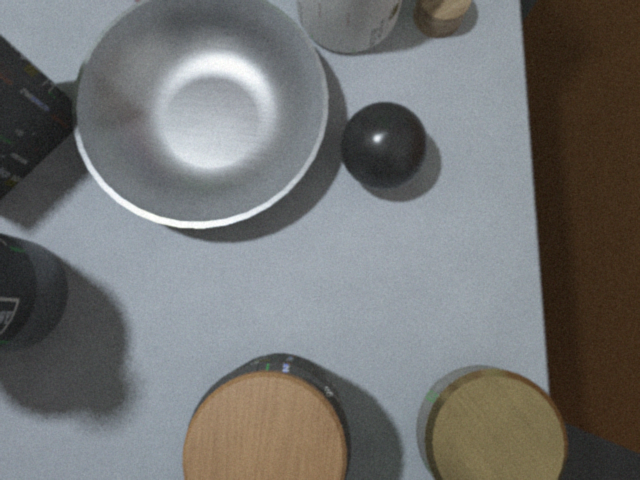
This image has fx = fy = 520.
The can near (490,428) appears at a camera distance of 31 centimetres.
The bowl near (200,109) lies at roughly 37 centimetres from the camera.
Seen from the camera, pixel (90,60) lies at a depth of 34 centimetres.
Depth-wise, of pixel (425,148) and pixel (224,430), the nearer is pixel (224,430).
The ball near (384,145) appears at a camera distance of 31 centimetres.
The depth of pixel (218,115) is 37 centimetres.
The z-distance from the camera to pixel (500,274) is 36 centimetres.
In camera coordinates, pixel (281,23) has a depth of 35 centimetres.
